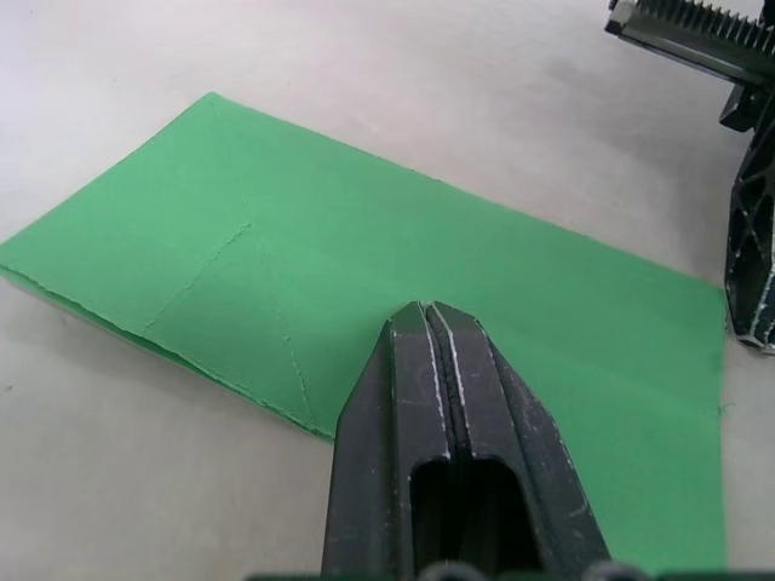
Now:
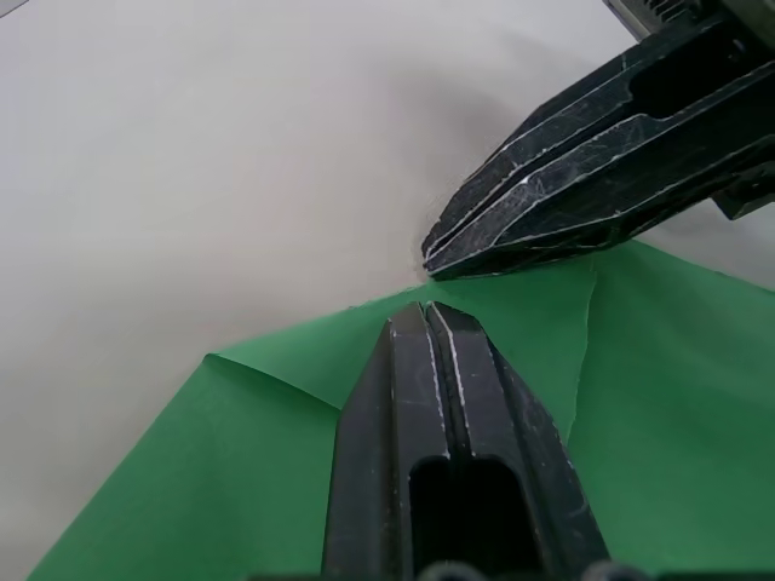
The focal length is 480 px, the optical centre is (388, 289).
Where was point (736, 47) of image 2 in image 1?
out of view
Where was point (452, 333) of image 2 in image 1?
on the gripper
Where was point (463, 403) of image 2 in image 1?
on the gripper
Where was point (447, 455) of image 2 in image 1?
on the gripper
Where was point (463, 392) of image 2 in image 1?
on the gripper
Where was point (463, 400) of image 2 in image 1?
on the gripper
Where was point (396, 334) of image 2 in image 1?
on the gripper
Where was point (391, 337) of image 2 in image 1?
on the gripper
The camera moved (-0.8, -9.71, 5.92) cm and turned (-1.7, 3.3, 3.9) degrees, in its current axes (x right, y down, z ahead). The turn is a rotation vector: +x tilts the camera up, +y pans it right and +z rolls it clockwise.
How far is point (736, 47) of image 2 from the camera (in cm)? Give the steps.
Match in image 1: out of view, so can't triangulate
Depth by eye ≈ 8.7 cm
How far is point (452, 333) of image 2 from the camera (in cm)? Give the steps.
Match in image 1: it moves with the camera, so can't triangulate
Depth by eye ≈ 7.7 cm
